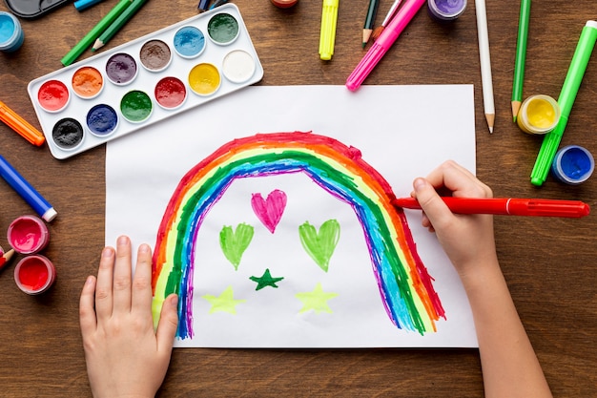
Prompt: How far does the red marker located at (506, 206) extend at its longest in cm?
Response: 14.2

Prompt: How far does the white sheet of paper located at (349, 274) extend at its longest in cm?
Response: 30.0

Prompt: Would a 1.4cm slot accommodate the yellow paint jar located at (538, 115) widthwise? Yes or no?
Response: No

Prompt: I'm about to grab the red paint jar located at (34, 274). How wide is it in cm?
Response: 3.4

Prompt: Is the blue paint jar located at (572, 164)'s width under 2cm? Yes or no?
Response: No

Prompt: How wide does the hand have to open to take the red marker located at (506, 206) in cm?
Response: 1.1

